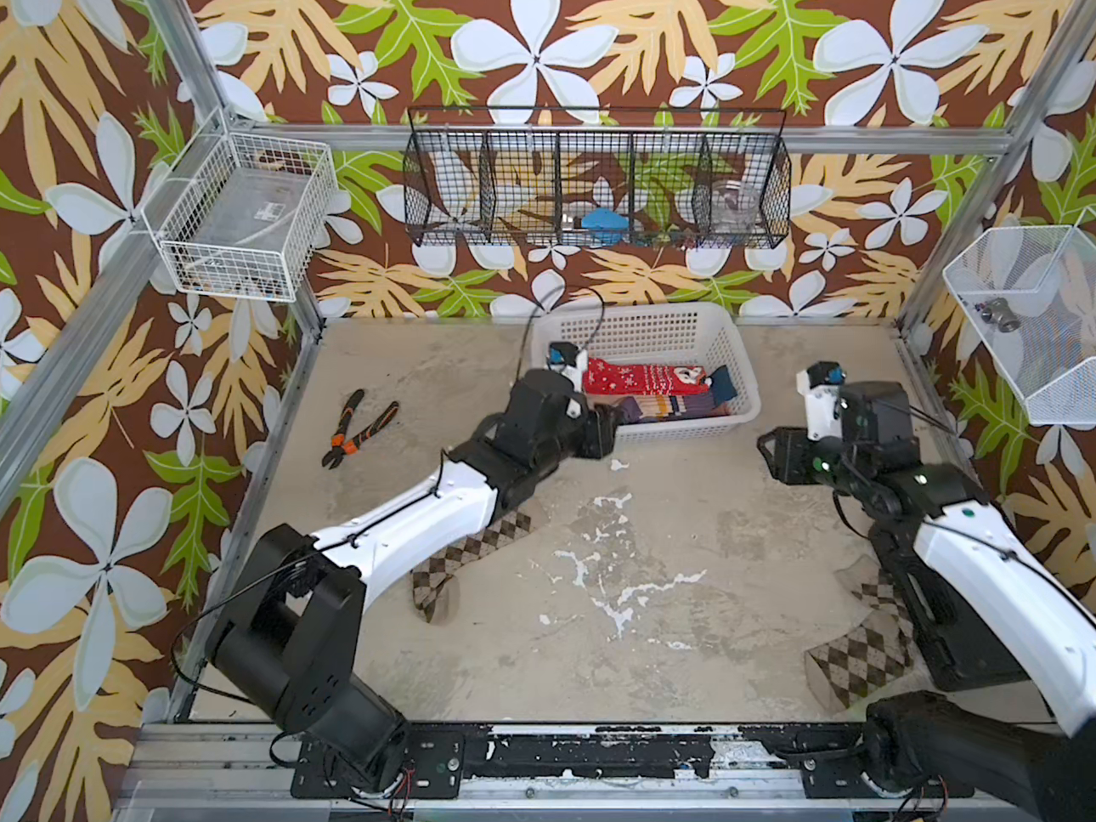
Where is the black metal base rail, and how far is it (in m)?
(438, 765), 0.752 m
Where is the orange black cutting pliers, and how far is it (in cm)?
(339, 445), 103.4 cm
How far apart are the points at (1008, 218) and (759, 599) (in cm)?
72.2
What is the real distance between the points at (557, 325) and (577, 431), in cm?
37.3
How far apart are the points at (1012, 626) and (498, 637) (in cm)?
60.7
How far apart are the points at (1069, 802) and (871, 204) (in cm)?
88.3
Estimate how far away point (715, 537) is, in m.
0.946
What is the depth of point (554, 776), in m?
0.750
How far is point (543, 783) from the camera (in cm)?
74.6
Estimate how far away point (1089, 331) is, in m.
0.819
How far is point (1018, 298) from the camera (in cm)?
88.6
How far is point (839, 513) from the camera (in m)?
0.710
